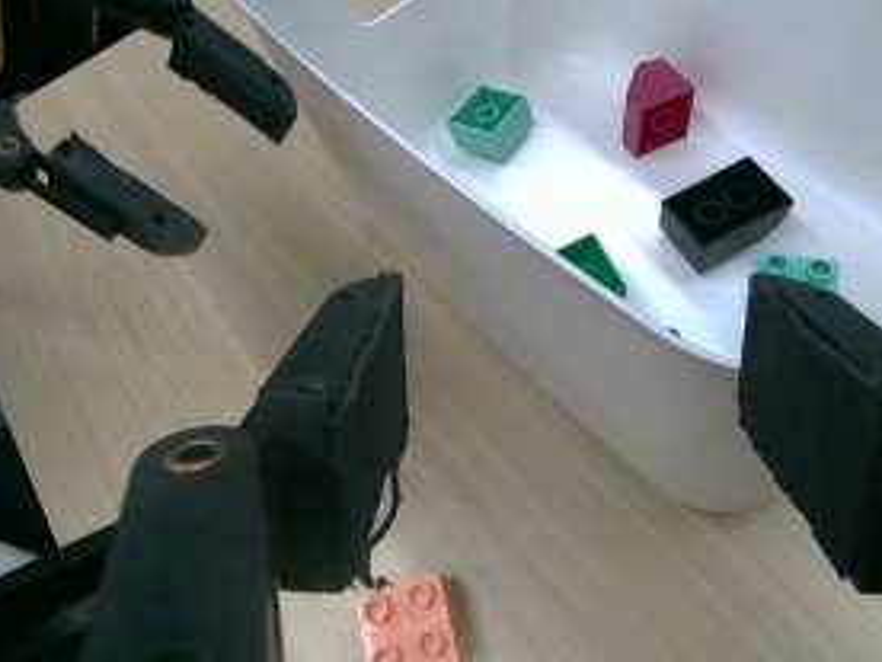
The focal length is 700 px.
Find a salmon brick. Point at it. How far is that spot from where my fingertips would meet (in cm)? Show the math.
Where the fingertips would meet: pixel (568, 318), depth ≈ 11.2 cm
Salmon brick: pixel (410, 622), depth ≈ 24.2 cm
Ahead = object depth − fingertip depth = 24.2 − 11.2 = 13.0 cm
Right of the fingertips ≈ -4.5 cm
Down from the fingertips ≈ 11.4 cm
Total distance = √(ahead² + right² + down²) = √(13.0² + (-4.5)² + 11.4²) = 17.9 cm
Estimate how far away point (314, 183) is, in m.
0.388
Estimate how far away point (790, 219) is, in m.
0.321
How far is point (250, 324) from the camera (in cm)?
34.4
